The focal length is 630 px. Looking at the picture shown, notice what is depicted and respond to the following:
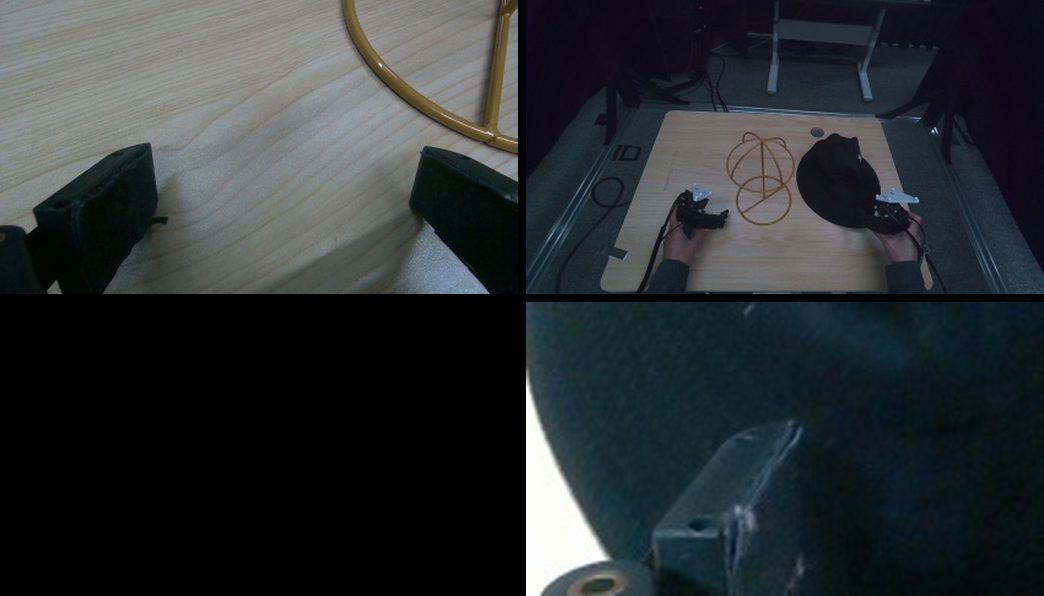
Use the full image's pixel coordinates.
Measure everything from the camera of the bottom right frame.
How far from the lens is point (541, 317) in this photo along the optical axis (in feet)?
0.643

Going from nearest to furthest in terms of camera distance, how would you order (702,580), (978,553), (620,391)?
(702,580) → (978,553) → (620,391)

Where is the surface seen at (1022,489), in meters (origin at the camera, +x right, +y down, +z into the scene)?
(0.060, 0.010, 0.153)

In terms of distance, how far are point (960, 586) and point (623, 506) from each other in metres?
0.086

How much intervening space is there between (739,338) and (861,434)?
44 mm

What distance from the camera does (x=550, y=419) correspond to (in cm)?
18.2

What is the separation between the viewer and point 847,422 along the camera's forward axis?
0.536ft

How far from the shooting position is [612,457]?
0.174 m

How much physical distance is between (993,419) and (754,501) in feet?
0.311

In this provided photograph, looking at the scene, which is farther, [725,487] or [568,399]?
[568,399]

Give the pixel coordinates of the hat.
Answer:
(926, 311)

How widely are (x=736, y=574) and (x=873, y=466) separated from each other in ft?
0.287

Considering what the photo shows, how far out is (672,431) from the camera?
173 mm

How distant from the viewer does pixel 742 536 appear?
7.8 cm

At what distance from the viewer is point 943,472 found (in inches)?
6.14

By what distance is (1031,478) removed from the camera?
154 mm

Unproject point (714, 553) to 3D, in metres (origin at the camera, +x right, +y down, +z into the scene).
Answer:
(-0.008, 0.012, 0.075)

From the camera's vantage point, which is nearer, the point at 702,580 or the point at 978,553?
the point at 702,580
